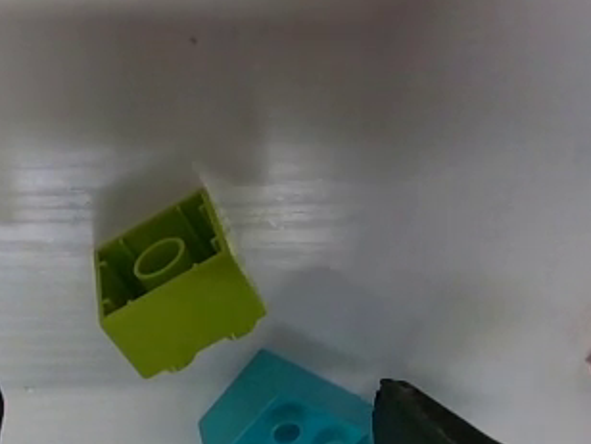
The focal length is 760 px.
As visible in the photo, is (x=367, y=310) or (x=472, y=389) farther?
(x=472, y=389)

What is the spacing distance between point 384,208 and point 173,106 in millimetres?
60

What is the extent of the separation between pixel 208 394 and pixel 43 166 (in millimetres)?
81

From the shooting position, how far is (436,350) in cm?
22.2

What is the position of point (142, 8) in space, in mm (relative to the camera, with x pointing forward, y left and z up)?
(157, 31, 43)

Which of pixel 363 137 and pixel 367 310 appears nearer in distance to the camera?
pixel 363 137

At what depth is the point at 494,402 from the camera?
0.782 feet

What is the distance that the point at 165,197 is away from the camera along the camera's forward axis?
0.177m

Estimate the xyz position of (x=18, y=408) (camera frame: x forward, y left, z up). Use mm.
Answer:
(193, 75, -50)

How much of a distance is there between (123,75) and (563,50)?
0.333 ft

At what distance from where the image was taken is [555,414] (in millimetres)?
248

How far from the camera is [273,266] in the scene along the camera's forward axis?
194 mm

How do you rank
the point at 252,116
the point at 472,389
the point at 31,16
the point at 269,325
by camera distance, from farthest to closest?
the point at 472,389
the point at 269,325
the point at 252,116
the point at 31,16

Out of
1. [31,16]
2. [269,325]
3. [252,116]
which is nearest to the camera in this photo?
[31,16]

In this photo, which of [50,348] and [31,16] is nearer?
[31,16]

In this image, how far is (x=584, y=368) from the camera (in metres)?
0.241

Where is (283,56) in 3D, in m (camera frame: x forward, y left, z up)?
(0.170, 0.003, 0.036)

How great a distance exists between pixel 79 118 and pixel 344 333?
0.093 meters

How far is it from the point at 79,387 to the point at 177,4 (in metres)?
0.102

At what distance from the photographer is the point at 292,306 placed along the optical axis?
201 millimetres

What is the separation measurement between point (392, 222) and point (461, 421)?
8.5 centimetres

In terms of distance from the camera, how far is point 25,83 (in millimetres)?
157

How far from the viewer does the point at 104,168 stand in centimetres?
17.0
